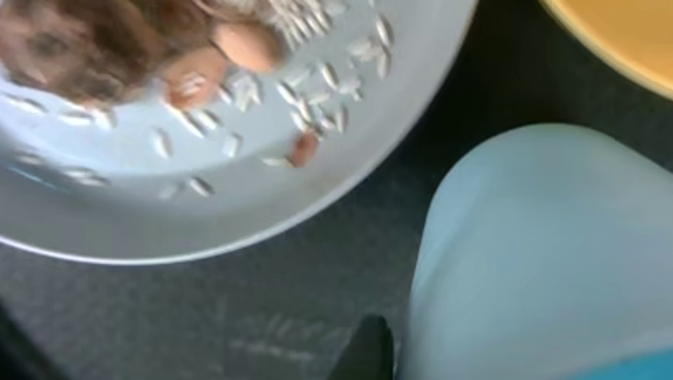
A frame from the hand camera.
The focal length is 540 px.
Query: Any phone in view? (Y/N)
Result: N
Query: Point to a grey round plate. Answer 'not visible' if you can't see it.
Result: (55, 181)
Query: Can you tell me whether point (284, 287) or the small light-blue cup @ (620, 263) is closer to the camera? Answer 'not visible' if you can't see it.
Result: Out of point (284, 287) and the small light-blue cup @ (620, 263), closest to the camera is the small light-blue cup @ (620, 263).
